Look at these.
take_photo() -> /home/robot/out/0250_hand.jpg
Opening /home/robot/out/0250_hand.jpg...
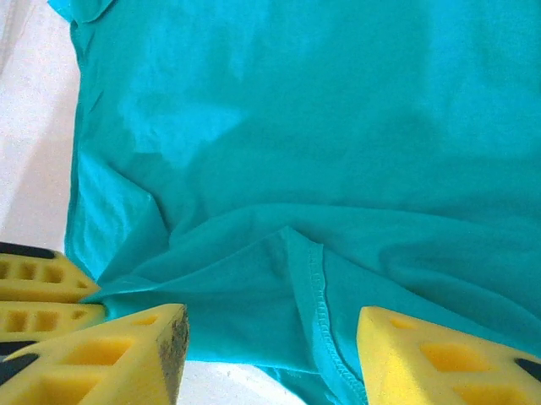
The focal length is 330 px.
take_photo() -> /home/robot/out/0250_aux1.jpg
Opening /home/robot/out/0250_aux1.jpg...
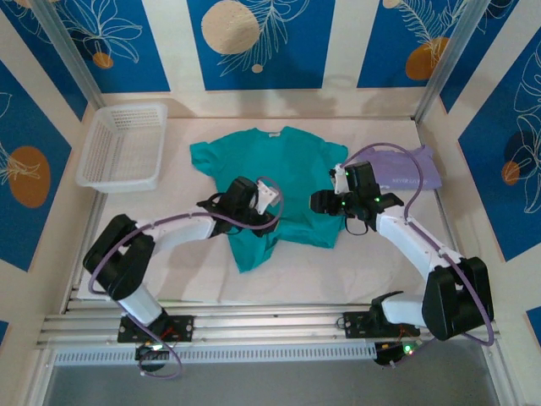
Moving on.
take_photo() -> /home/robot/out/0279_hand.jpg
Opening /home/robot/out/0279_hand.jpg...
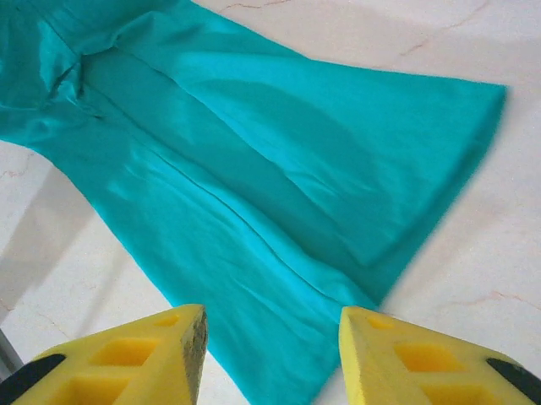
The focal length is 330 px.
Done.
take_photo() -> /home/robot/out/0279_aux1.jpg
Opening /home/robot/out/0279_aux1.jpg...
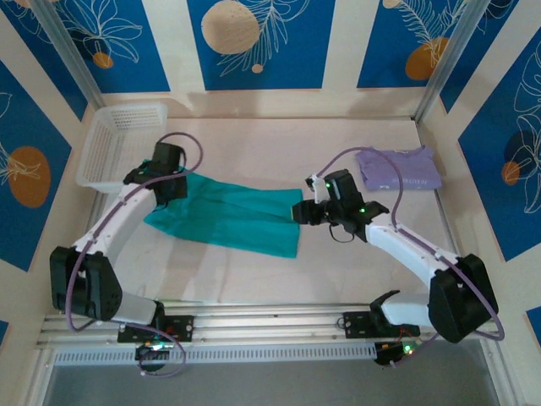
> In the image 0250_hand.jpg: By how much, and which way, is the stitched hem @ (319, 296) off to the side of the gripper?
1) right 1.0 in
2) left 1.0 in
1
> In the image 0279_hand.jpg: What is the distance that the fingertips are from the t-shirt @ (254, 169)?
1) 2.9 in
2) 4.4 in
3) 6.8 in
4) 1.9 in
3
